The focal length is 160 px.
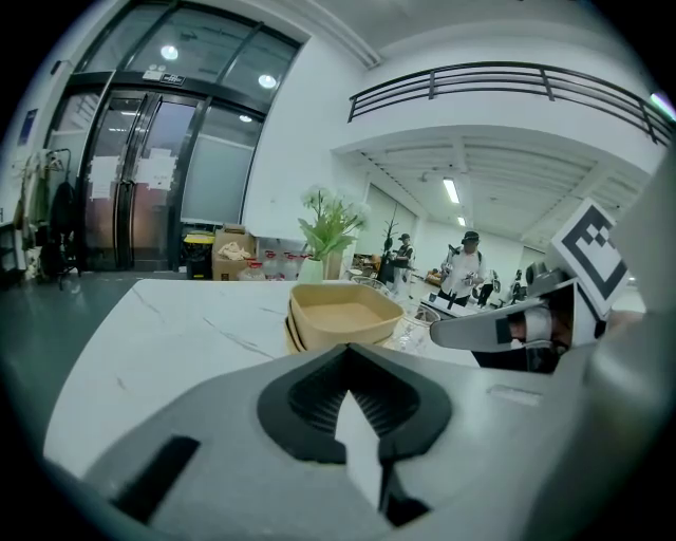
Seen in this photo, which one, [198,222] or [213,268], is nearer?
[213,268]

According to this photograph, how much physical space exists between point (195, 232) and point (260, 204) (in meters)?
1.017

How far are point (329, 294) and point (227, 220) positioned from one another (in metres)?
2.593

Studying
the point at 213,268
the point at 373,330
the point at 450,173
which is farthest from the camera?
the point at 450,173

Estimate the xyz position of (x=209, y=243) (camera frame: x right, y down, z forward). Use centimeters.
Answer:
(-165.7, -29.2, 163.7)

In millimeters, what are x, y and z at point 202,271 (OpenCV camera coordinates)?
(-1777, 50, 1634)

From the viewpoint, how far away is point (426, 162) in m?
2.450

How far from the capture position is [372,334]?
18.4cm

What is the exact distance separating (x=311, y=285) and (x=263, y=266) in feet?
6.083

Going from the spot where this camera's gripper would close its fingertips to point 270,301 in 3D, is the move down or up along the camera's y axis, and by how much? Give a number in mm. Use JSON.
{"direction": "down", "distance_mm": 31}

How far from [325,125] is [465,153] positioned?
2.329m

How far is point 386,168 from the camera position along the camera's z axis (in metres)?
3.261

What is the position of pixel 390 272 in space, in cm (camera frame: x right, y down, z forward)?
(107.9, 11.5, 356.5)

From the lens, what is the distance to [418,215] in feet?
16.536

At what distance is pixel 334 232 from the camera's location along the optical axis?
1.011ft

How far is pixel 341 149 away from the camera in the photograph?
8.015ft

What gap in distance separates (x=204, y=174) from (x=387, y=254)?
12.067 ft

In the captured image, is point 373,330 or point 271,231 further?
point 271,231

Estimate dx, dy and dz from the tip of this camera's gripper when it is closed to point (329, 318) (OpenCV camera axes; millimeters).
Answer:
(-30, 28, 134)

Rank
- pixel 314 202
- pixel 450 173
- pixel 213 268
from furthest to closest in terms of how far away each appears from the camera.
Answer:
pixel 450 173
pixel 213 268
pixel 314 202

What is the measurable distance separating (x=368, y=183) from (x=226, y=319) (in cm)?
373.1

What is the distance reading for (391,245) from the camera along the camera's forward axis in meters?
3.641

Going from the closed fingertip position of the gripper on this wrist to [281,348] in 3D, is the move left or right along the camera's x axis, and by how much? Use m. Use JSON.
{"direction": "left", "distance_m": 0.108}

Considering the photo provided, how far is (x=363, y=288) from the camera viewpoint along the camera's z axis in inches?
12.16

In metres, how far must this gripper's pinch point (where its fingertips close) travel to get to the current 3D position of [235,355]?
0.198

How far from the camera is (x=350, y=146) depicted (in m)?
2.286
